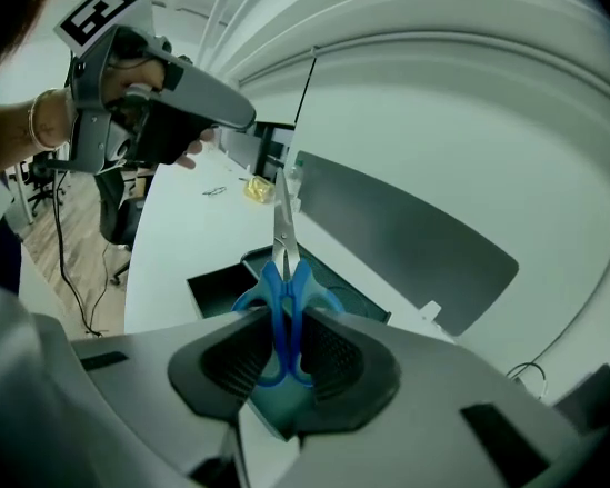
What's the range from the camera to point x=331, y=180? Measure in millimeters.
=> 581
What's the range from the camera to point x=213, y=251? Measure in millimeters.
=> 373
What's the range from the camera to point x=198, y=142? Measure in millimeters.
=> 121
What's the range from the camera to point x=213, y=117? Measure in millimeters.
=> 99
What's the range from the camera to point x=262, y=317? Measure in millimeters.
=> 95
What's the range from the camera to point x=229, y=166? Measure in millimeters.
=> 1099
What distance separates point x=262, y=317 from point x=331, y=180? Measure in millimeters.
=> 572
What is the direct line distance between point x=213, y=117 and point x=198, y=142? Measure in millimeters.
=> 36
